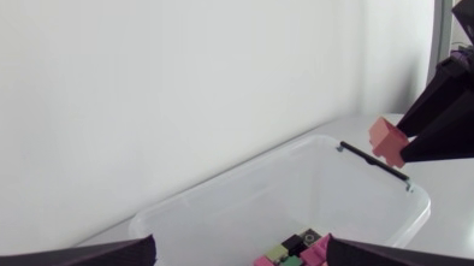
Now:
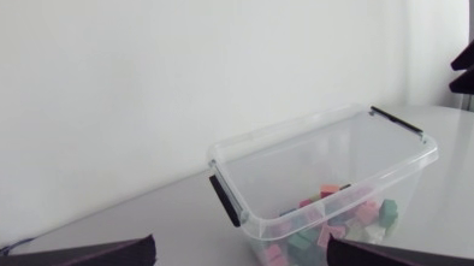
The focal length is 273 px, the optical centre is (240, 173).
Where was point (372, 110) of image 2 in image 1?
[340, 145]
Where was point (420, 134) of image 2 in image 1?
[407, 182]
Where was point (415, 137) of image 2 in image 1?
[400, 185]
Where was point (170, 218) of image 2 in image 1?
out of view
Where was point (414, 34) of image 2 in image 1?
[371, 37]
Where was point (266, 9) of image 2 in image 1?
[205, 12]
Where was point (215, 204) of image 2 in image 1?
hidden
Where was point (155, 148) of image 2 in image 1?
[77, 191]
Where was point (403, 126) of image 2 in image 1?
[384, 171]
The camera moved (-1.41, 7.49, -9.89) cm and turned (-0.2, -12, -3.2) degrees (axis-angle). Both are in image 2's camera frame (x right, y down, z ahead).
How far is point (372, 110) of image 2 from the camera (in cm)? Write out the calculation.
In image 1: (340, 145)
Lens distortion: too large to triangulate
Depth by eye ≈ 40.1 cm
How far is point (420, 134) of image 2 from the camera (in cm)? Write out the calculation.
In image 1: (407, 182)
Lens distortion: too large to triangulate
Depth by eye ≈ 32.0 cm
